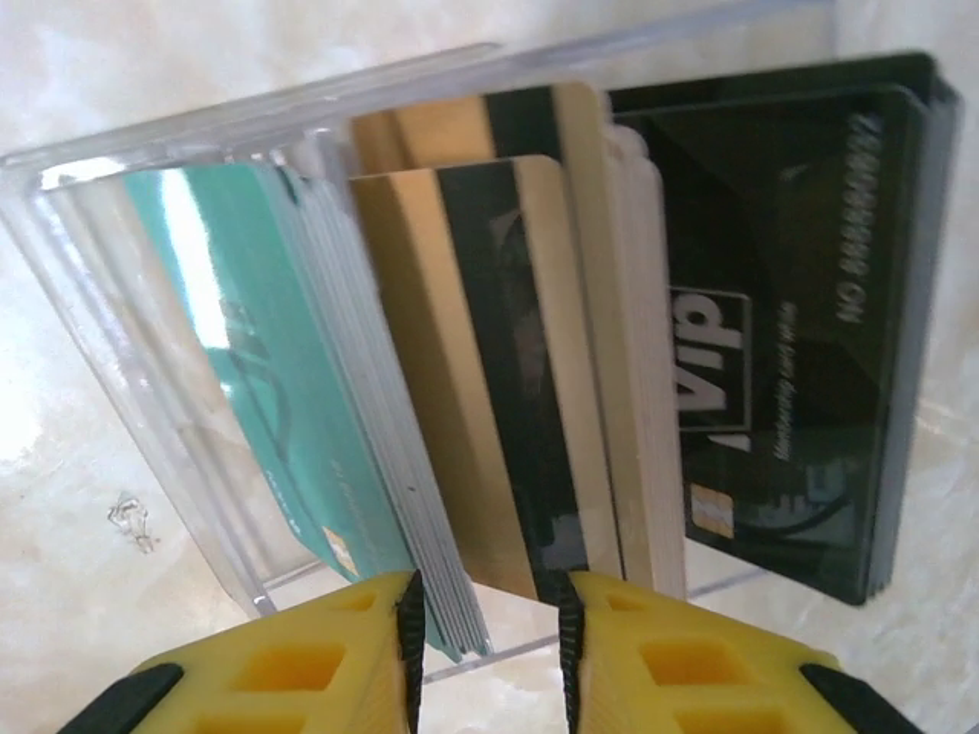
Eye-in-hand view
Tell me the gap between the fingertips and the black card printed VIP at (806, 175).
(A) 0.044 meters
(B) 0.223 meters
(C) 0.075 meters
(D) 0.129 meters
C
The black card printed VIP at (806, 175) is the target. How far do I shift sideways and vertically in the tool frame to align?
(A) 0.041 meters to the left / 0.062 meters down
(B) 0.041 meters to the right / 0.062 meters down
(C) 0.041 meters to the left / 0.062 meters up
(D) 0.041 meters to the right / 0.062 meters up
D
